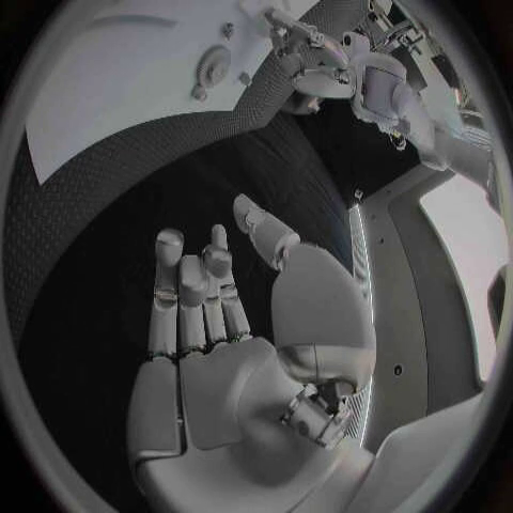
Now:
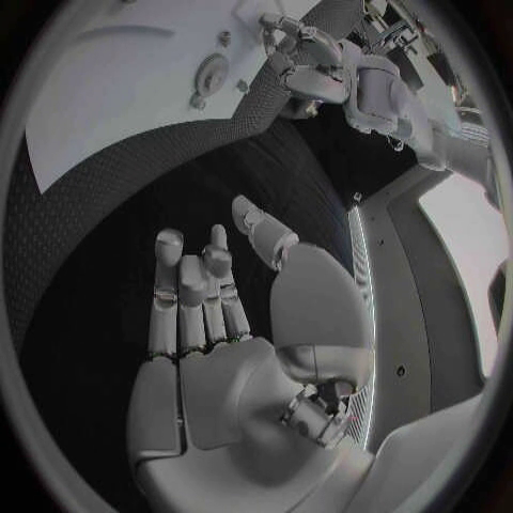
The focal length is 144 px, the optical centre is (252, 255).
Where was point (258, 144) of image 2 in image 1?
[258, 138]
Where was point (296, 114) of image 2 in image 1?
[298, 109]
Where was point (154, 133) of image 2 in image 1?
[154, 123]
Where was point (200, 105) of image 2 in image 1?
[201, 96]
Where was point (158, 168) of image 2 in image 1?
[158, 160]
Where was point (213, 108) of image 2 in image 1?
[214, 100]
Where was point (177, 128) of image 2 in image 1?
[178, 119]
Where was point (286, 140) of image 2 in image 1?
[288, 136]
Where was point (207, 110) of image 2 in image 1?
[209, 102]
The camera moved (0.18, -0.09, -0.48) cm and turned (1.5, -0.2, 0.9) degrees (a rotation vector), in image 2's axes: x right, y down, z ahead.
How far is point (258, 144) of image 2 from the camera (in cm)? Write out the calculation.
Match in image 1: (258, 138)
Lens distortion: too large to triangulate
Depth by eye ~ 134.2 cm
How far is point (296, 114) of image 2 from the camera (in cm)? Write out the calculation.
Match in image 1: (298, 109)
Lens distortion: too large to triangulate
Depth by eye ~ 114.0 cm
